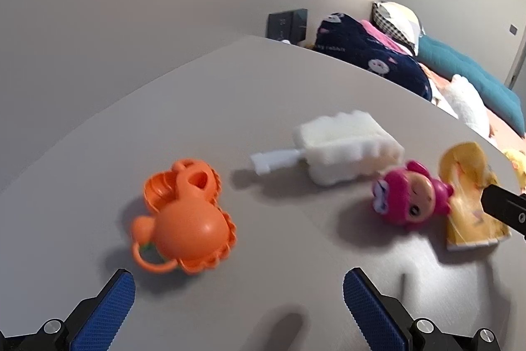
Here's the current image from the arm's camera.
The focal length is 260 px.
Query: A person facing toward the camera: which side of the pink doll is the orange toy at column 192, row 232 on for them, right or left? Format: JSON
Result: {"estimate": "right"}
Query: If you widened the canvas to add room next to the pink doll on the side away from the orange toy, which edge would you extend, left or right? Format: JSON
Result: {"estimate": "right"}
